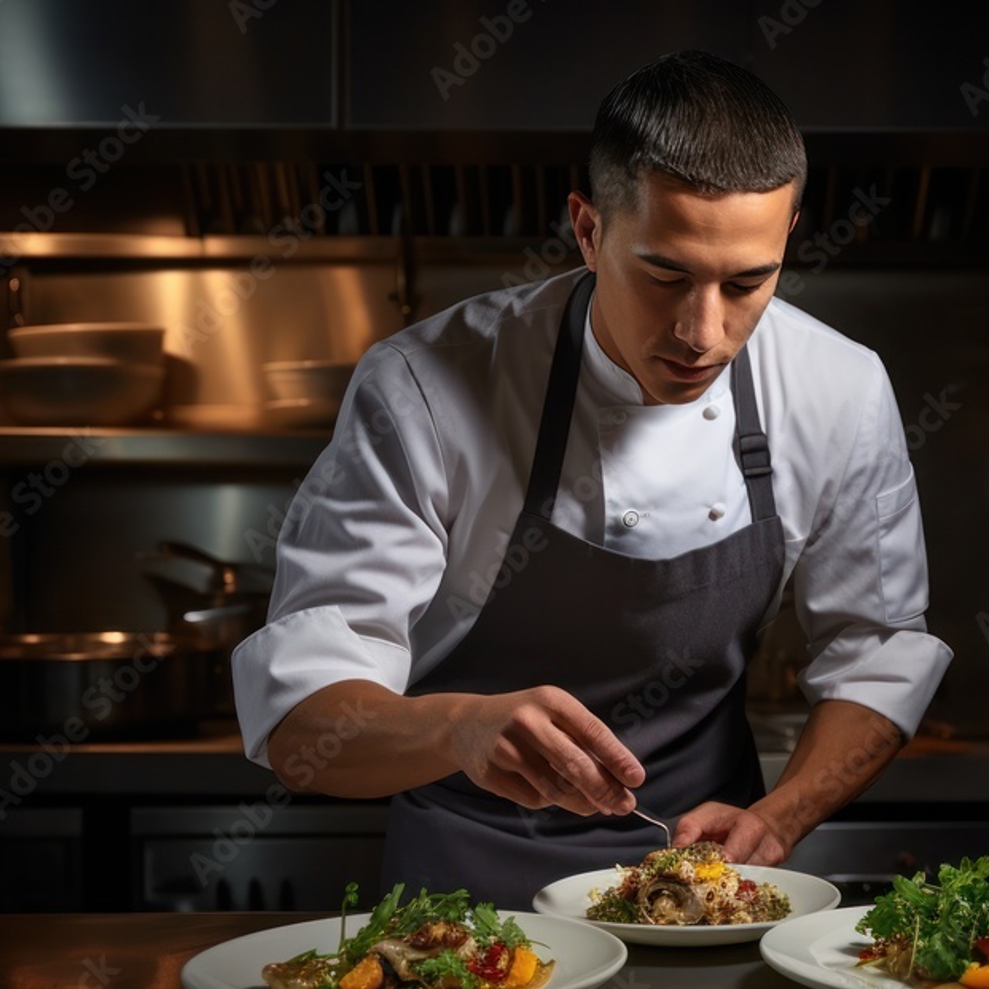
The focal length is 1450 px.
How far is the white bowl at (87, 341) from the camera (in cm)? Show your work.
Opposite edges: (8, 338), (164, 345)
Physical span ≈ 34.9 cm
Span in the image = √((164 − 8)² + (345 − 338)²) = 156 px
Distance from the camera = focal length × physical span ÷ span in the image = 1450 × 34.9 ÷ 156 = 324.4 cm
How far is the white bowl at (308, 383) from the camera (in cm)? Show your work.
Opposite edges: (262, 371), (353, 371)
Physical span ≈ 20.3 cm
Span in the image = 353 − 262 = 91 px
Distance from the camera = focal length × physical span ÷ span in the image = 1450 × 20.3 ÷ 91 = 323.5 cm
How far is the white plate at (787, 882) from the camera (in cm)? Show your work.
Opposite edges: (533, 907), (840, 898)
Physical span ≈ 31.1 cm
Span in the image = √((840 − 533)² + (907 − 898)²) = 307 px
Distance from the camera = focal length × physical span ÷ span in the image = 1450 × 31.1 ÷ 307 = 146.9 cm
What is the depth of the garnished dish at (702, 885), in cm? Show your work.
Opposite edges: (589, 897), (788, 897)
Physical span ≈ 18.9 cm
Span in the image = 788 − 589 = 199 px
Distance from the camera = focal length × physical span ÷ span in the image = 1450 × 18.9 ÷ 199 = 137.7 cm
